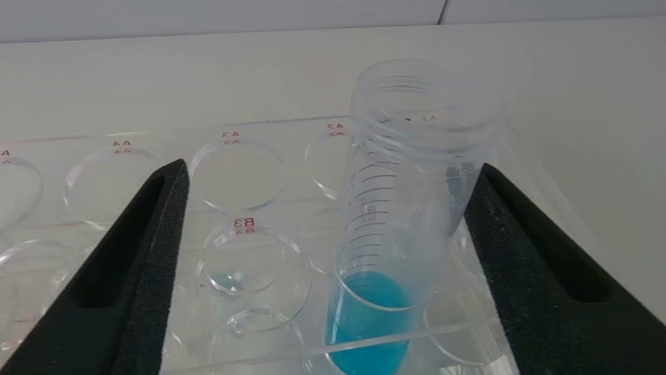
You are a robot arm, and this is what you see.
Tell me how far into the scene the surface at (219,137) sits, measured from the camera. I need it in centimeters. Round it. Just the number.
25
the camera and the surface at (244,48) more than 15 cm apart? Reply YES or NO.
YES
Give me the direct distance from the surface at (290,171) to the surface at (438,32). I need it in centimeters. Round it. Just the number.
19
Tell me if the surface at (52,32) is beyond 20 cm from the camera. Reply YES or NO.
YES
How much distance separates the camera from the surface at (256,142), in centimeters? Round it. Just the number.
25
